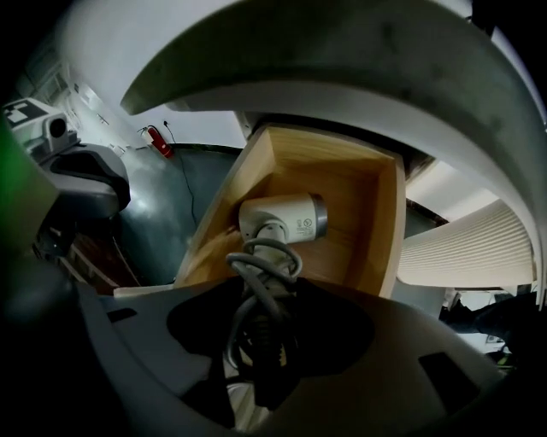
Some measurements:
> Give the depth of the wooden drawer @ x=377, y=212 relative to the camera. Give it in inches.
about 6.4 in
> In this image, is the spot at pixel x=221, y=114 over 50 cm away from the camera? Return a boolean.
true
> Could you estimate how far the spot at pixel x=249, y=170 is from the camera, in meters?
about 0.180 m
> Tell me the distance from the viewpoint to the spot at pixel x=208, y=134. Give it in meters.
about 1.013 m
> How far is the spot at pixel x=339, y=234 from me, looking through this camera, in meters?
about 0.214 m
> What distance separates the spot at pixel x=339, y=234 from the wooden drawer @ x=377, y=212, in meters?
about 0.073 m
